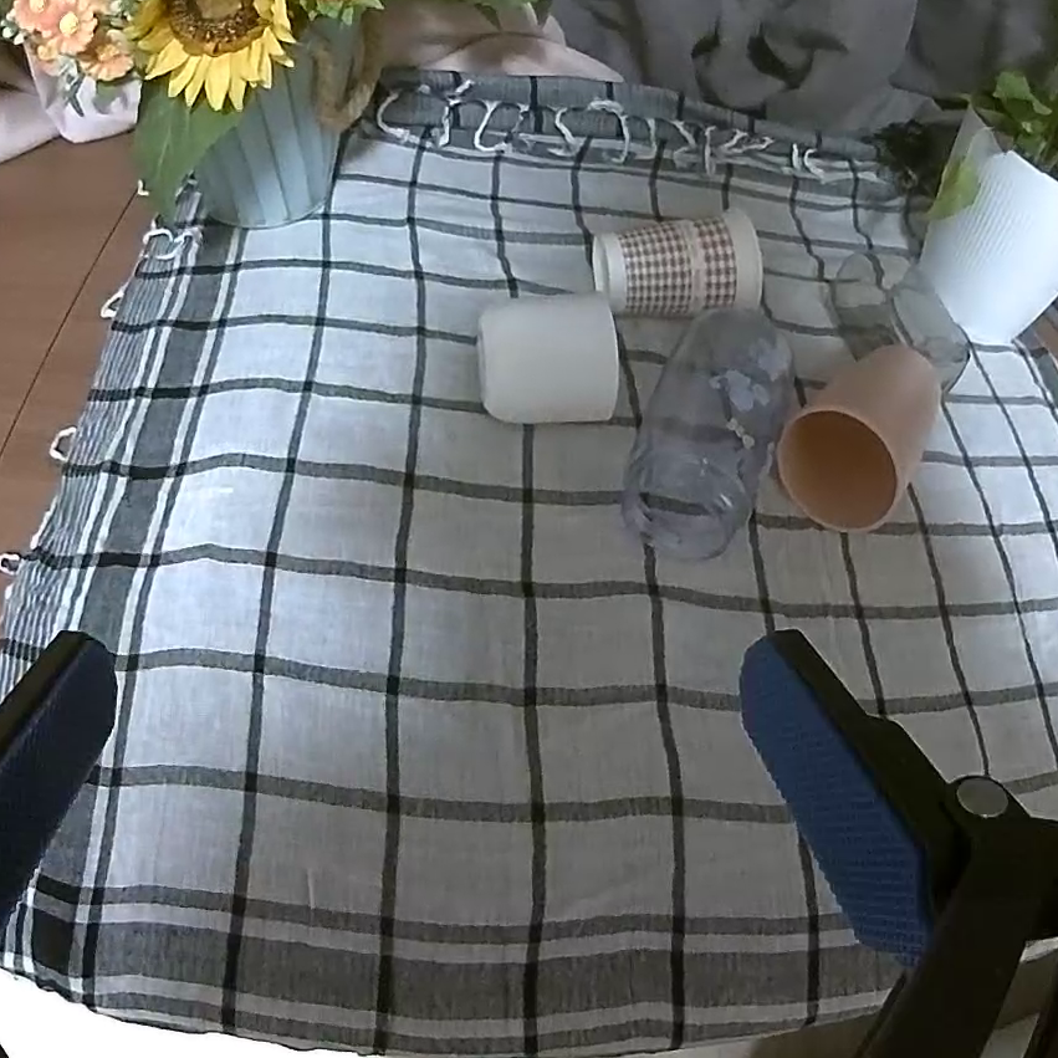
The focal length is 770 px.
> If someone looked at this image through the back of the sheet, on which side of the white cup at (543, 353) would they see the pink cup at (847, 459), right or left? Return JSON.
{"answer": "left"}
> With x counting up from the image's left edge, would assigning the pink cup at (847, 459)'s x to the white cup at (543, 353) by mistake give an x that is too large or too small? Return JSON.
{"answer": "too large"}
